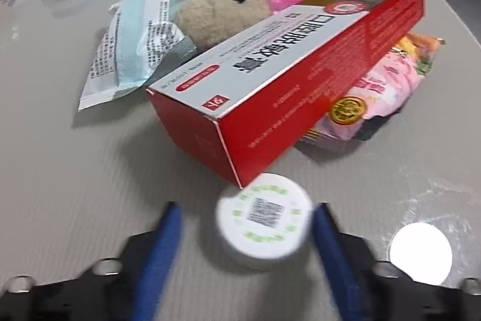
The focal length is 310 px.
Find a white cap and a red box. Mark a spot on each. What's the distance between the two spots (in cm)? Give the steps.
White cap: at (263, 229), depth ≈ 11.3 cm
Red box: at (287, 70), depth ≈ 11.2 cm
Difference across the image ≈ 6.1 cm
Depth difference = 11.3 - 11.2 = 0.1 cm
Distance = √(difference across the image² + depth difference²) = √(6.1² + 0.1²) = 6.1 cm
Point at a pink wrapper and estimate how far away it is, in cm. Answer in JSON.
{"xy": [378, 92], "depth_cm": 14.9}
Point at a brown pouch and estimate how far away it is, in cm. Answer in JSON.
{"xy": [222, 17], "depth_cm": 16.5}
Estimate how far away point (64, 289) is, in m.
0.065
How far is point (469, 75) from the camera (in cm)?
20.1
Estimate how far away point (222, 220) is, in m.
0.117
